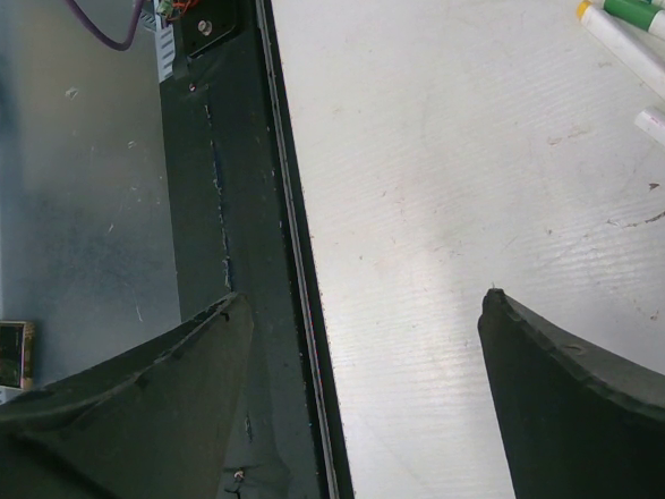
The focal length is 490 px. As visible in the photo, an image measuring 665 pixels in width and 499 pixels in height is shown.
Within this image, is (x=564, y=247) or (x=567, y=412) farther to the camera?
(x=564, y=247)

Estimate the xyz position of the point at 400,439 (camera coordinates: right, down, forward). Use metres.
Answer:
(0.047, 0.130, 0.332)

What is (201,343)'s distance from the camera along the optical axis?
0.107 m

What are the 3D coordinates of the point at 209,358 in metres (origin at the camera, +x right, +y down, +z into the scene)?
(-0.028, 0.025, 0.113)

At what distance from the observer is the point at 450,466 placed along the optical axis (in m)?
0.311

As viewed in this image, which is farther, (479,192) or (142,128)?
(142,128)

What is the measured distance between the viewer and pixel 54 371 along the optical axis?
0.576 m

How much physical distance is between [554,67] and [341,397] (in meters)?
0.267

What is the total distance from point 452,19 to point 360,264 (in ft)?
0.603

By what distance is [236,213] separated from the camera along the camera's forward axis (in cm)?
43.4

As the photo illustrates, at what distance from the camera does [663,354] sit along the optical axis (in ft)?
0.817

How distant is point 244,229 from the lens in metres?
0.428

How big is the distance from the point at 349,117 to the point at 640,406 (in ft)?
1.106

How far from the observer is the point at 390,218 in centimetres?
34.9

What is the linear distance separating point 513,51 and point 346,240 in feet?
0.569

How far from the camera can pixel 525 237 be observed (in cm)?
29.4

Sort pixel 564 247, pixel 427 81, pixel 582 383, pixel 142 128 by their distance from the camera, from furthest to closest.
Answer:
pixel 142 128, pixel 427 81, pixel 564 247, pixel 582 383
